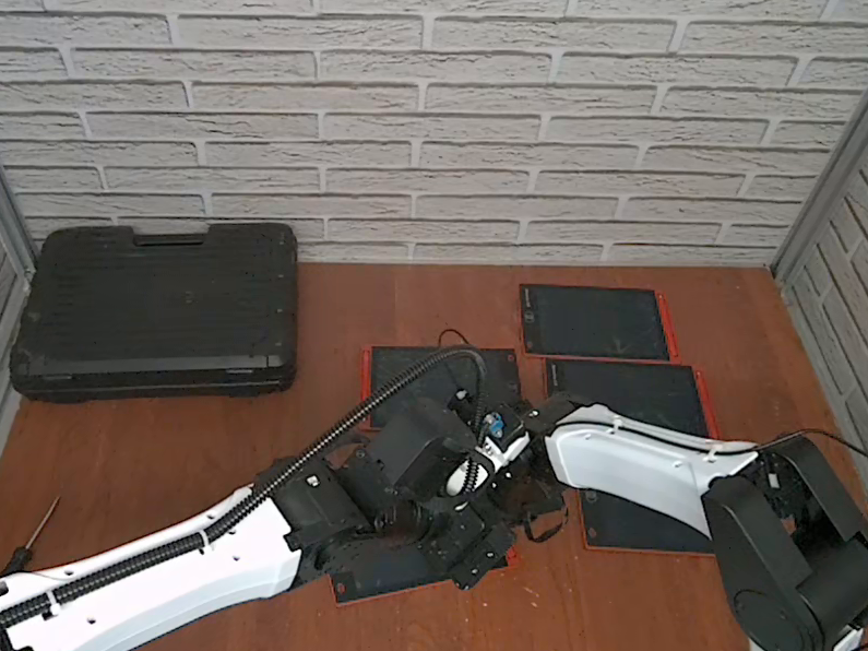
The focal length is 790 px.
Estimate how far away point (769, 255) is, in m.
1.253
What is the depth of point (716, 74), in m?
1.019
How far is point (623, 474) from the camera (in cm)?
62.4
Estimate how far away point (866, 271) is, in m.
1.077
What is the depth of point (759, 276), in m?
1.237
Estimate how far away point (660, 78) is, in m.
1.026
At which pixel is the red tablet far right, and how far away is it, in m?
(597, 321), 1.161 m
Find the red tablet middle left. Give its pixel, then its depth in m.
(452, 401), 0.821 m
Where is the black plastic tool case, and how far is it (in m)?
(107, 311), 1.069 m
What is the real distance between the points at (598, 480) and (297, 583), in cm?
27.0
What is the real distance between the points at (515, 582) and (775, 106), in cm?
71.5
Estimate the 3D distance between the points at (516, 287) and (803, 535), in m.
0.693
